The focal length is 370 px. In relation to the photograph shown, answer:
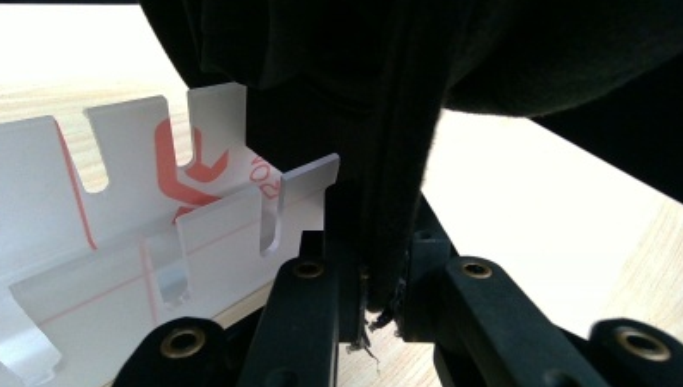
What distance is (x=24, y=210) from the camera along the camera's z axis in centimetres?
13.6

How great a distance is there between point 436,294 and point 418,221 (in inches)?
0.68

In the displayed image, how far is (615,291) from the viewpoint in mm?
223

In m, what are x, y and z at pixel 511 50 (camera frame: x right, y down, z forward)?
(0.031, -0.026, 0.068)

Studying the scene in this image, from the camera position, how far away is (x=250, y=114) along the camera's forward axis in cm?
18.0

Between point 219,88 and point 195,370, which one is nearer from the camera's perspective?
point 195,370

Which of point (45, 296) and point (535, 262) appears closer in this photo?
point (45, 296)

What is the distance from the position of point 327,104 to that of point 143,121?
7.8 centimetres

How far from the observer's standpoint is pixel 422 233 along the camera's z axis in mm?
82

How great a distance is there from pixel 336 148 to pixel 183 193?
8.9 cm

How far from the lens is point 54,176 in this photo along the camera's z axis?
13.6cm

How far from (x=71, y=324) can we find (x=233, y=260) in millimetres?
50

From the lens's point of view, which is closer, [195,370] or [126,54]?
[195,370]

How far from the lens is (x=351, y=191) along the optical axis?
11.0cm

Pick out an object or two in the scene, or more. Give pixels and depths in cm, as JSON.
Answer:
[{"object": "divider", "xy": [131, 221], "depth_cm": 17.1}, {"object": "black fabric", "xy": [387, 202], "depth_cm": 7.1}]

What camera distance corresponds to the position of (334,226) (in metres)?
0.089

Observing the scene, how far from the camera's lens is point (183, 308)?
0.132m

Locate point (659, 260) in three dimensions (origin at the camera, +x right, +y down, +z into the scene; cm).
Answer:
(22.1, 4.7, 25.8)
